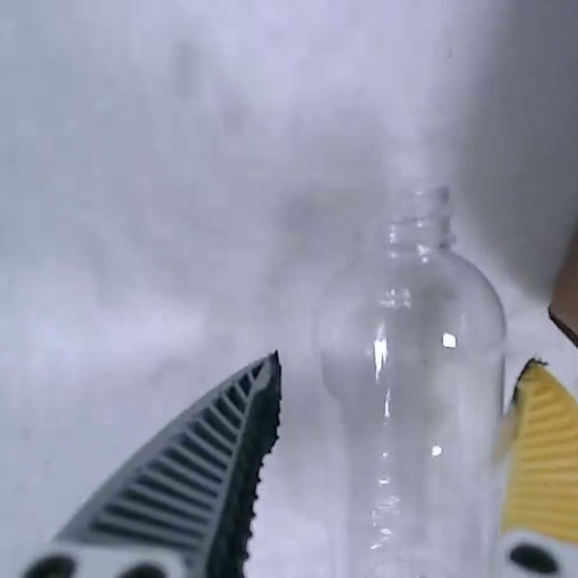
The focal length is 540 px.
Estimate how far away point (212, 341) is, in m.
0.139
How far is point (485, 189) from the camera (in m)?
0.127
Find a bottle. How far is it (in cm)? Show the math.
Location: (410, 331)
Endpoints: (325, 382), (502, 382)
Apparent span = 502 - 325 = 177 px
True span ≈ 4.5 cm
Distance from the camera = focal length · true span / apparent span = 540 · 4.5 / 177 = 13.7 cm
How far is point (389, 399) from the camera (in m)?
0.136
